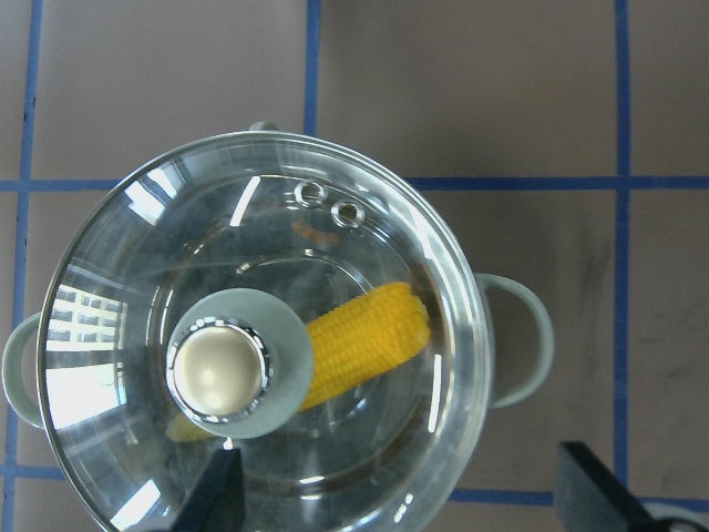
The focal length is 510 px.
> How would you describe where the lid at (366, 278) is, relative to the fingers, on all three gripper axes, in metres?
left: 0.01 m, up: 0.03 m, forward: 0.21 m
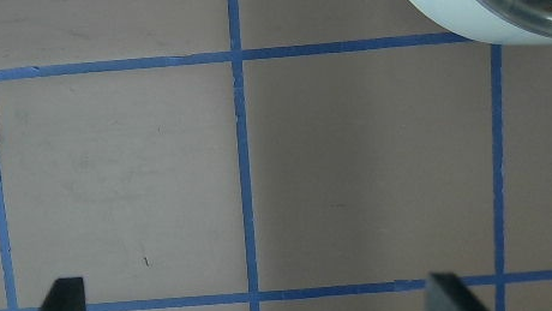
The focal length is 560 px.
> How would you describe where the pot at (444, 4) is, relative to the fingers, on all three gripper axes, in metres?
right: 0.17 m, up: 0.09 m, forward: 0.28 m
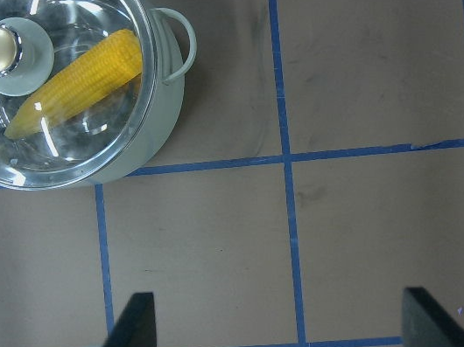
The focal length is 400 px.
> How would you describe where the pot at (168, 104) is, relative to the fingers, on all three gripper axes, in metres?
left: 0.10 m, up: 0.08 m, forward: 0.29 m
